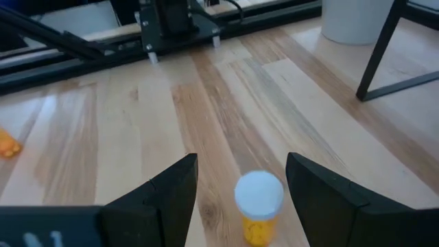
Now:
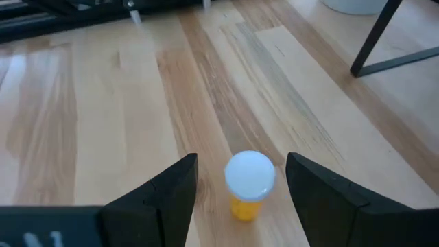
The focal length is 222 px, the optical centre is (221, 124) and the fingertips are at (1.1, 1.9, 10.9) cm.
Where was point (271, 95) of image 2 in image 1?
[279, 121]
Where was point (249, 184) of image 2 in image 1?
[258, 201]
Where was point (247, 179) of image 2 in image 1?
[256, 196]
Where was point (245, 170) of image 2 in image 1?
[253, 188]
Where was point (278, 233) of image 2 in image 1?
out of view
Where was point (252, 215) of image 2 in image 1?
[265, 239]
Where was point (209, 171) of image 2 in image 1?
[221, 195]
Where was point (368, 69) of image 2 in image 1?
[373, 93]
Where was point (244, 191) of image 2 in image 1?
[252, 209]
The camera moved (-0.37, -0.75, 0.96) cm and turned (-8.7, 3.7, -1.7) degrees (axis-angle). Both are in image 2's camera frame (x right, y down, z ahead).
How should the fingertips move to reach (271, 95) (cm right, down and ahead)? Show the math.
In image 1: (279, 121)
Lens distortion: small
Corrected for the turn = (279, 121) rotated by (8.7, -3.7, 1.7) degrees = (265, 89)
Disparity in x = 265 − 271 = -6 px, too small to triangulate
Depth by eye ≈ 22.7 cm
Right of the camera = (x − centre x) × depth / focal length = (271 − 221) × 22.7 / 222 = 5.1 cm
Down from the camera = (y − centre y) × depth / focal length = (95 − 124) × 22.7 / 222 = -3.0 cm
Offset = (right, down, depth) − fingertips = (5.1, -3.0, 22.7) − (1.1, 1.9, 10.9) = (4.0, -4.9, 11.8) cm
Is that point where the fingertips would close? no
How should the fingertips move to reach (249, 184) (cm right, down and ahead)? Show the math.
In image 1: (258, 201)
Lens distortion: small
Corrected for the turn = (258, 201) rotated by (8.7, -3.7, 1.7) degrees = (241, 165)
Disparity in y = 165 − 184 = -19 px
Pixels from centre = 165 − 124 = 41 px
Depth = (focal length × move down − pixels from centre × move ahead) / disparity = (222 × (-0.75) − 41 × 0.96) / (-19) = (-166.5 − 39.36) / (-19) = -205.86 / (-19) = 10.8 cm
Right of the camera = (x − centre x) × depth / focal length = (249 − 221) × 10.8 / 222 = 1.4 cm
Down from the camera = (y − centre y) × depth / focal length = (184 − 124) × 10.8 / 222 = 2.9 cm
Offset = (right, down, depth) − fingertips = (1.4, 2.9, 10.8) − (1.1, 1.9, 10.9) = (0.3, 1.0, -0.1) cm
Is that point where the fingertips would close? yes
